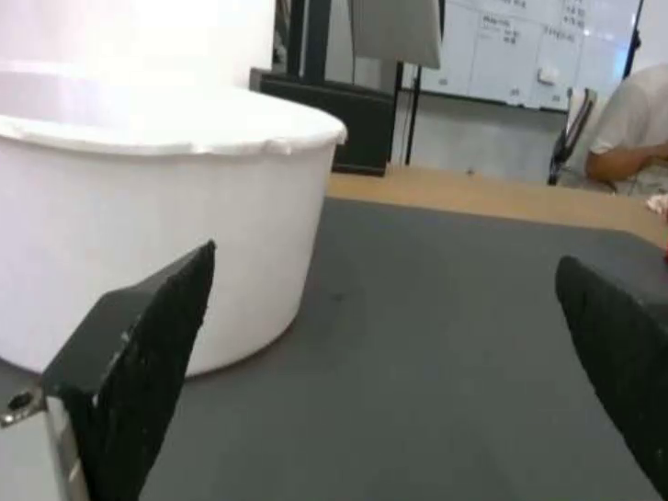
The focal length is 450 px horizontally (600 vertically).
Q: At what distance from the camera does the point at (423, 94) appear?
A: 2.998 m from the camera.
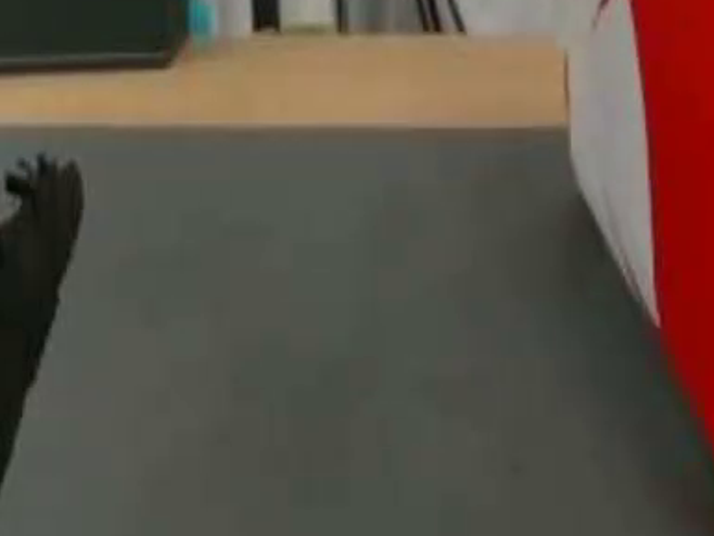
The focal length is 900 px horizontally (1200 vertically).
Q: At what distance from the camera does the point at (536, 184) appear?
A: 0.496 m from the camera.
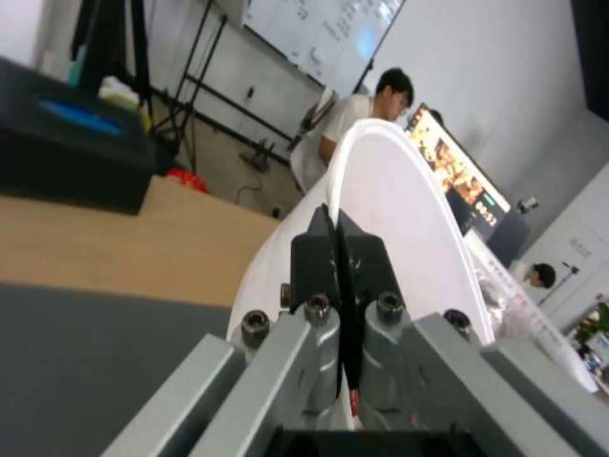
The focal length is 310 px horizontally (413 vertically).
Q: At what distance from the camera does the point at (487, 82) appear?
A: 3.969 m from the camera.
